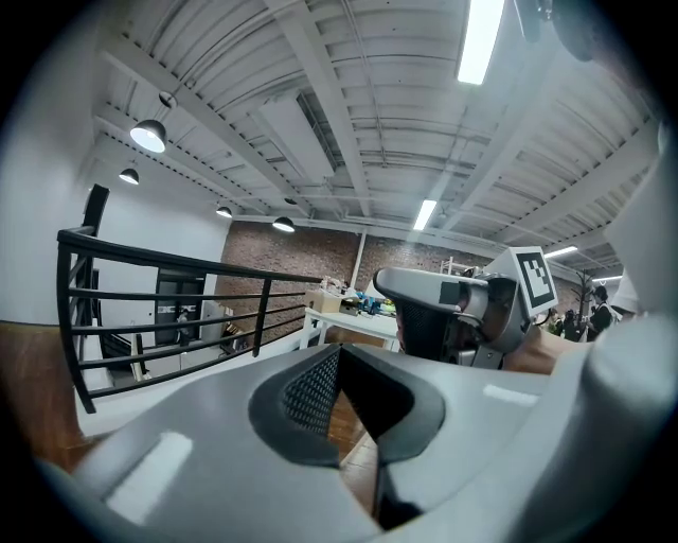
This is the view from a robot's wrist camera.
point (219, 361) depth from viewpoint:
0.99 metres
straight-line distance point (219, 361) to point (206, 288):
6.22 metres
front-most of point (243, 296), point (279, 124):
point (243, 296)
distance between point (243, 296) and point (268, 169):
2.88 metres
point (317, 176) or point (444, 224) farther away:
point (444, 224)
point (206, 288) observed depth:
5.33 metres
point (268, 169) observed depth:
2.84 metres
